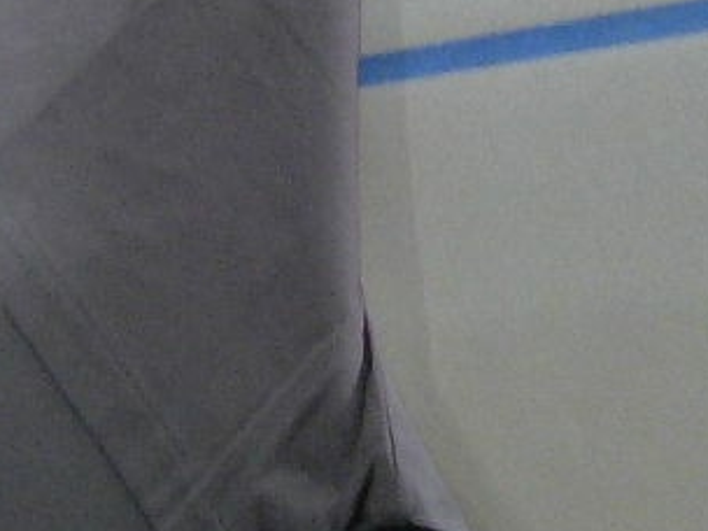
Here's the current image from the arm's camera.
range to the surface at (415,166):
13 in
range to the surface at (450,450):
13 in
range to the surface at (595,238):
13 in
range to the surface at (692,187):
13 in
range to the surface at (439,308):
13 in
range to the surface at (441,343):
13 in
